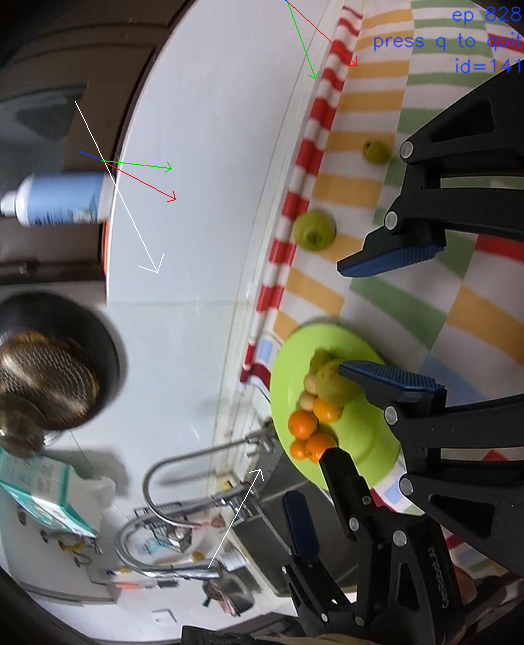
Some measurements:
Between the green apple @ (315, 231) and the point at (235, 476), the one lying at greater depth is the point at (235, 476).
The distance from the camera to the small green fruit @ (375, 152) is 20cm.
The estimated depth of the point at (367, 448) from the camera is 24cm.
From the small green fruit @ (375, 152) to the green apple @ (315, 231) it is 11cm.
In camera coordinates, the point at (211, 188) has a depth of 26cm.
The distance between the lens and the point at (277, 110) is 24cm.
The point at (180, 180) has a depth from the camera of 23cm.
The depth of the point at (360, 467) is 24cm.
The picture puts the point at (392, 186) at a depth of 21cm.
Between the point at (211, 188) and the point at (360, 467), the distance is 37cm.
